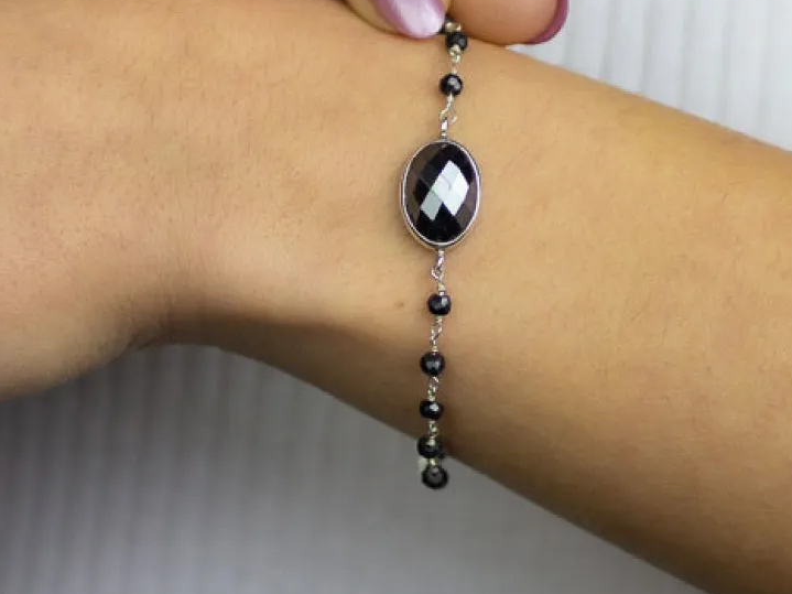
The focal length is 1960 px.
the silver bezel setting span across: 11 millimeters.
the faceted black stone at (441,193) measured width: 10 millimeters.
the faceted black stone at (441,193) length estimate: 14 millimeters.
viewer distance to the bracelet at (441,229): 249 millimeters.
